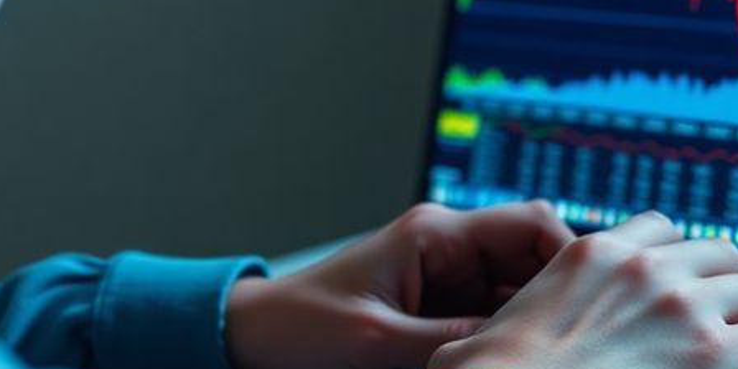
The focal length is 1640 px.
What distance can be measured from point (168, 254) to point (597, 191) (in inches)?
50.9

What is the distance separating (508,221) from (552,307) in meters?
0.19

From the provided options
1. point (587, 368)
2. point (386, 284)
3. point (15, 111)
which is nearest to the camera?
point (587, 368)

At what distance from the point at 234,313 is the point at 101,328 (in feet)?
0.25

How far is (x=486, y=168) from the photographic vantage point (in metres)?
1.14

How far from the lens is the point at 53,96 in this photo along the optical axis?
2.20 meters

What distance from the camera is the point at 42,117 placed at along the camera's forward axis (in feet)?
7.22

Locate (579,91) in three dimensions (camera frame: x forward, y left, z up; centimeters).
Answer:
(109, -14, 6)

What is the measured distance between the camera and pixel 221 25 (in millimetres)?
2296

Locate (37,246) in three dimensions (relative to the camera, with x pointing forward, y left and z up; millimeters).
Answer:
(2235, 442, -82)

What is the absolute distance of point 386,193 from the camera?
2.51 meters

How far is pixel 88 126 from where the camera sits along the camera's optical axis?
2231 millimetres

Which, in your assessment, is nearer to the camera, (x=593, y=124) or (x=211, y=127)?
(x=593, y=124)

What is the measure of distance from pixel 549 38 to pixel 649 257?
14.2 inches

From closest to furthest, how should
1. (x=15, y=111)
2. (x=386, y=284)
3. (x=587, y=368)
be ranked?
(x=587, y=368), (x=386, y=284), (x=15, y=111)

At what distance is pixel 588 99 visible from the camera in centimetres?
108

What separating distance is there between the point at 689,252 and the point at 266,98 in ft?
5.23

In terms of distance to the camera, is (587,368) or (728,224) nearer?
(587,368)

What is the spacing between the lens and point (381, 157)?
98.0 inches

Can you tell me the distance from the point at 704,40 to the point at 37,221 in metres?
1.38

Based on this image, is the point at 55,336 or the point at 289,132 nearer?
the point at 55,336

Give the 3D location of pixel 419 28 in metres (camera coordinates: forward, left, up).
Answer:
(2.47, -0.08, 0.23)

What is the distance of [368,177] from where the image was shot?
249 cm
